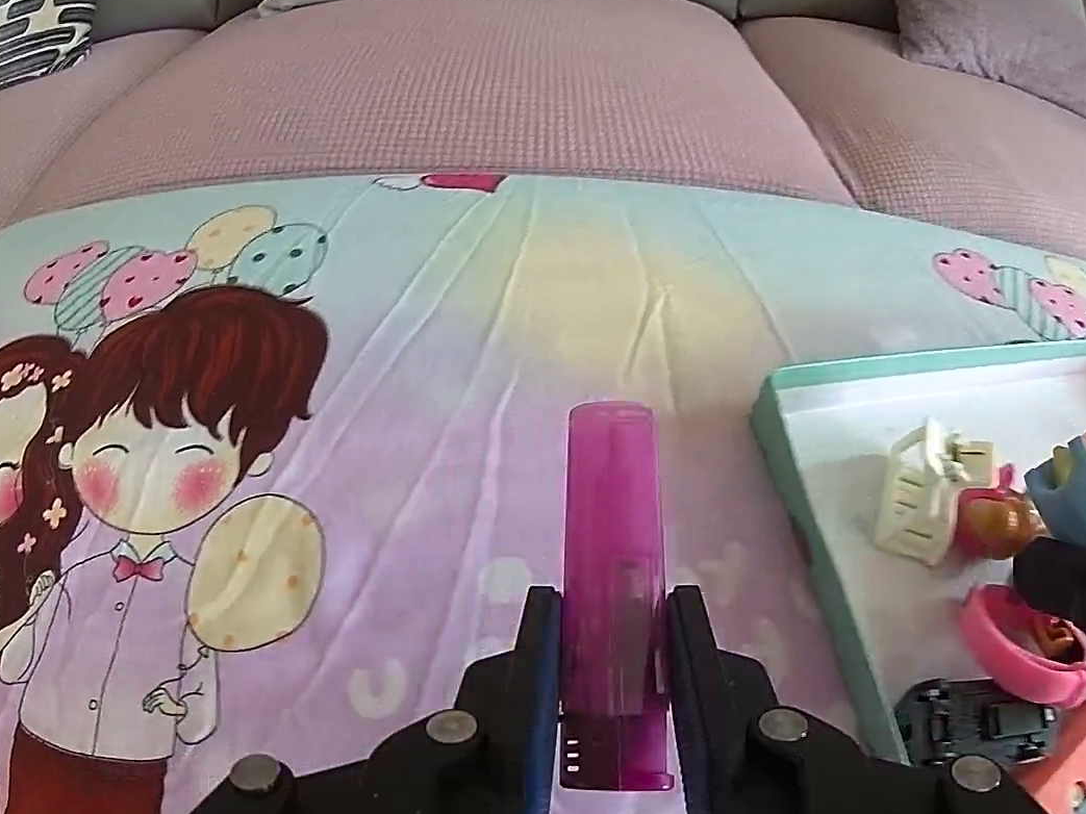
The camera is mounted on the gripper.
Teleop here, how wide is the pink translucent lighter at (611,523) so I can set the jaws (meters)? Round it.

Around 0.02 m across.

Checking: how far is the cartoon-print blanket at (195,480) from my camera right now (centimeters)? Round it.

Around 23 cm.

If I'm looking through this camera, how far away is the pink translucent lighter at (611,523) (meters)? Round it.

About 0.12 m.

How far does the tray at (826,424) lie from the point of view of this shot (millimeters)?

Close to 276 mm.

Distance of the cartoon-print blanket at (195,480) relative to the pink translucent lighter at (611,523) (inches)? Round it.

Straight line: 8 in.

